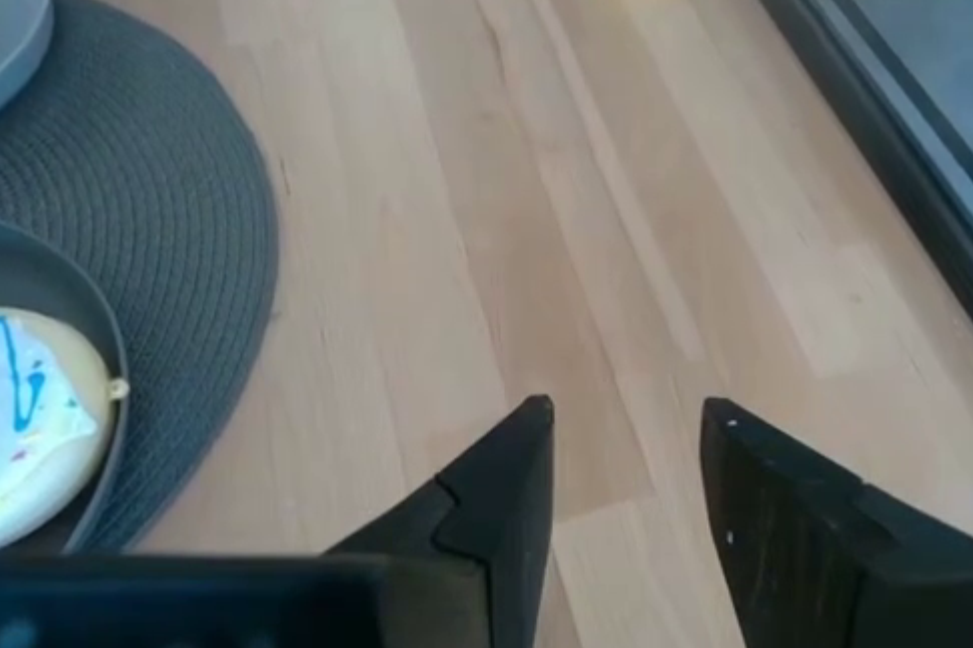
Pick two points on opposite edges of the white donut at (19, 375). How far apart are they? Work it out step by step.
Real size ~ 7.1 cm
Edge pixels: (27, 312), (27, 532)
Apparent size = 532 - 312 = 220 px
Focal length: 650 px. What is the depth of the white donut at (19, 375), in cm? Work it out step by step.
Distance from the camera = focal length * real size / apparent size = 650 * 7.1 / 220 = 21.0 cm
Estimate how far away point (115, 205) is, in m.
0.281
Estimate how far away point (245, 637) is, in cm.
3.4
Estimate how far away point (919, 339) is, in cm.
31.2
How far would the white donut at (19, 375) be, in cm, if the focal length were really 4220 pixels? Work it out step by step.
Distance from the camera = focal length * real size / apparent size = 4220 * 7.1 / 220 = 136.2 cm
